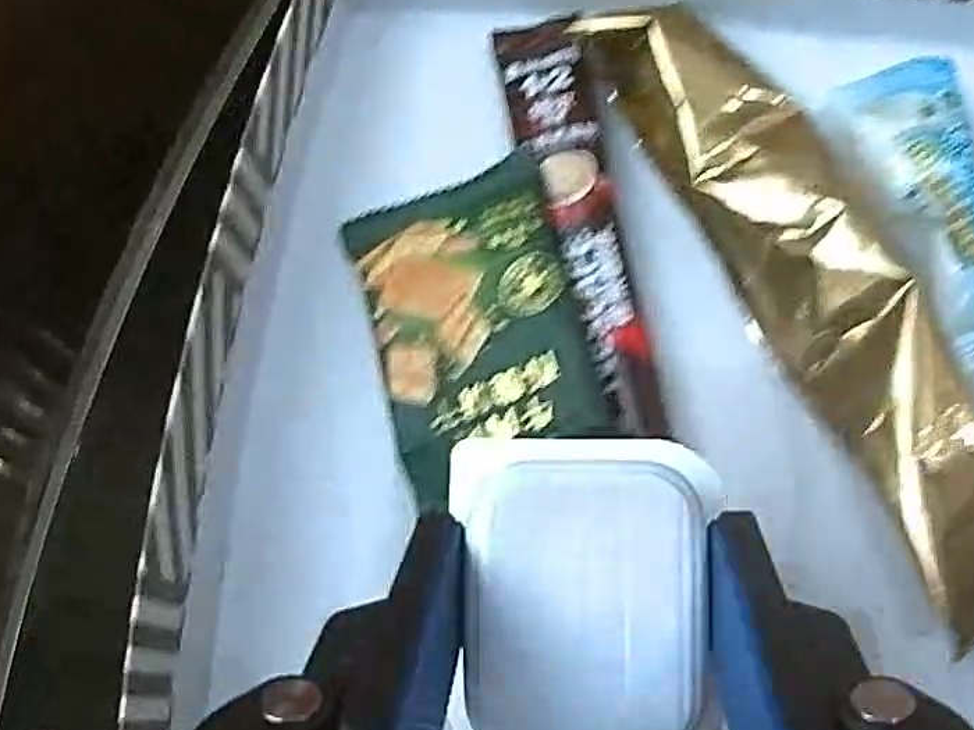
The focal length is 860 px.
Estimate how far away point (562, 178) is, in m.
0.206
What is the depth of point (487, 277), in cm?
19.3
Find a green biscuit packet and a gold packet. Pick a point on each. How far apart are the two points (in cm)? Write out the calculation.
Green biscuit packet: at (466, 292), depth ≈ 19.2 cm
Gold packet: at (845, 317), depth ≈ 17.5 cm
Difference across the image ≈ 8.2 cm
Depth difference = 19.2 - 17.5 = 1.7 cm
Total distance = √(difference across the image² + depth difference²) = √(8.2² + 1.7²) = 8.4 cm
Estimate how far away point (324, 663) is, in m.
0.086
